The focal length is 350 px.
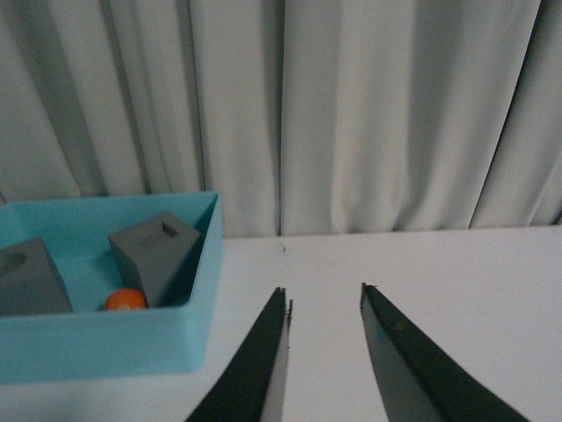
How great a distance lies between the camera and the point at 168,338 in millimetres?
346

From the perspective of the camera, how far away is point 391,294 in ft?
1.609

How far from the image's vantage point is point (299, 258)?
1.868ft

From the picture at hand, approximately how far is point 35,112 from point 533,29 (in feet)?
2.218

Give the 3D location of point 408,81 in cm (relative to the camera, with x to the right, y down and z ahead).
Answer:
(17.7, -18.6, 48.4)

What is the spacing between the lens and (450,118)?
0.498 m

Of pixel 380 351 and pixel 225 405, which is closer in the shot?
pixel 225 405

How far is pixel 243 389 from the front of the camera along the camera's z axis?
63 mm

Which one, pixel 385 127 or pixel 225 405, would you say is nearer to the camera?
pixel 225 405

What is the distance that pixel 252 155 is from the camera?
0.525 metres

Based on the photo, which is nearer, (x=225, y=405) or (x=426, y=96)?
(x=225, y=405)

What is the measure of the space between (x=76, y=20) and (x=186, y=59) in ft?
0.429

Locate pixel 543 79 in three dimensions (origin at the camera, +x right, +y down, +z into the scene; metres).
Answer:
(0.351, -0.181, 0.463)

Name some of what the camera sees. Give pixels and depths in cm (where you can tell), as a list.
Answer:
- orange cylinder [126,300]: 41.8 cm
- box [104,338]
- rectangular-recess cube [163,251]: 43.4 cm

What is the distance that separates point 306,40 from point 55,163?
1.345 feet

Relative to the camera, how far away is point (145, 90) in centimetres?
46.0

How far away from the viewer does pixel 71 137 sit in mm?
518

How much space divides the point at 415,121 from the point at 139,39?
39.3 cm
